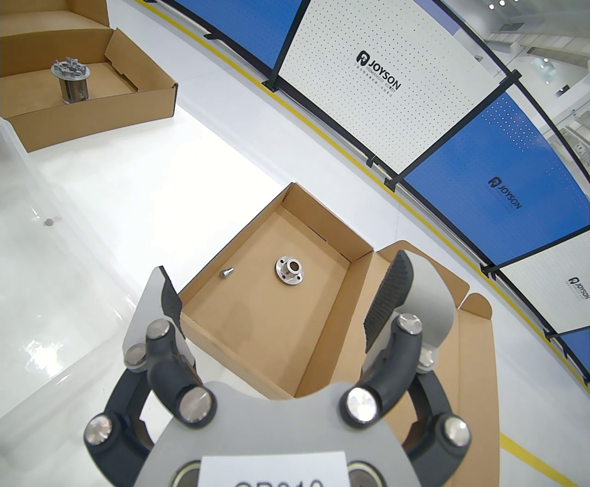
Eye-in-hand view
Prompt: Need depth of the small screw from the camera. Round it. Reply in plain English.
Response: It's 33 centimetres away.

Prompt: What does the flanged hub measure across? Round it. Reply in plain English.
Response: Roughly 5 centimetres.

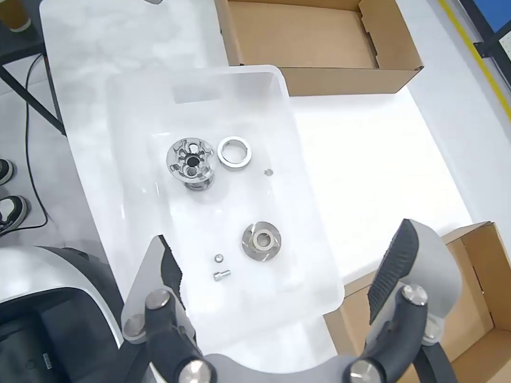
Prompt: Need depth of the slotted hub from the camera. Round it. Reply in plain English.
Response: It's 28 centimetres away.

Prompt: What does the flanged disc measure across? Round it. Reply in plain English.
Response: Roughly 5 centimetres.

